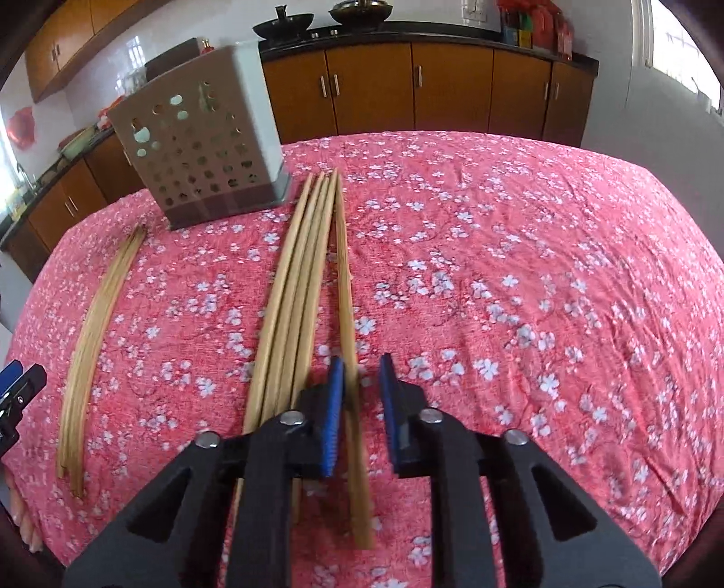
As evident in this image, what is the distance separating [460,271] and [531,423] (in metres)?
0.10

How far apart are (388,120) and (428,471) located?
4.595 feet

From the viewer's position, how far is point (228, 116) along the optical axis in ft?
0.50

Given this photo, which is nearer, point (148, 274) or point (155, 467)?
point (155, 467)

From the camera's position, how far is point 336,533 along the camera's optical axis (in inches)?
3.29

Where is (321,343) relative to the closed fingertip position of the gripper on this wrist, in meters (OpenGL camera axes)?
(-0.022, 0.011, -0.011)

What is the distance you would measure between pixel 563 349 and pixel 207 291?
0.730ft

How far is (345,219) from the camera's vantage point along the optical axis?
0.20 metres

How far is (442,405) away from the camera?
0.12 metres

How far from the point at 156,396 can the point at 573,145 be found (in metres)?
2.08

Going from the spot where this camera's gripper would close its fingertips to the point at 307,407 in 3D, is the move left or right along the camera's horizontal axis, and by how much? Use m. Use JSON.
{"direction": "left", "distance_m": 0.019}

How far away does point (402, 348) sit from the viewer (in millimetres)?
134

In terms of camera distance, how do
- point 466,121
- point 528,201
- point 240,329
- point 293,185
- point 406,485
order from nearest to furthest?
point 406,485 < point 240,329 < point 528,201 < point 293,185 < point 466,121

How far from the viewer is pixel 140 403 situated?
122mm

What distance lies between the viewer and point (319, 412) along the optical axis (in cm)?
8.3

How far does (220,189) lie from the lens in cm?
20.1

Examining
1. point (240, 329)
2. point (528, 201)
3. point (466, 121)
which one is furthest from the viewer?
point (466, 121)

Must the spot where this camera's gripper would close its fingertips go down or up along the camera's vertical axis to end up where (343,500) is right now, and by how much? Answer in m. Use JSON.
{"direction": "down", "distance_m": 0.049}

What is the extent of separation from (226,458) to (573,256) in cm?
22.9

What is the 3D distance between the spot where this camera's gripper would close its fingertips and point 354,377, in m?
0.006

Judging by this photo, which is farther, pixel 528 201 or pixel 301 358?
pixel 528 201

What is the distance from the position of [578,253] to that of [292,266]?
205mm

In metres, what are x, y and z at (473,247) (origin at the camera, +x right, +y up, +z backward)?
(0.074, 0.030, -0.172)

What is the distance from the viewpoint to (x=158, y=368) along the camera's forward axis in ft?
0.45

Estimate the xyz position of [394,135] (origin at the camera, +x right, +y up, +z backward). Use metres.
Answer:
(0.040, 0.190, -0.296)

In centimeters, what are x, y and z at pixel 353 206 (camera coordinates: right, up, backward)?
(-0.6, 6.8, -21.0)

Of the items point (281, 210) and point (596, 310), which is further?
point (281, 210)
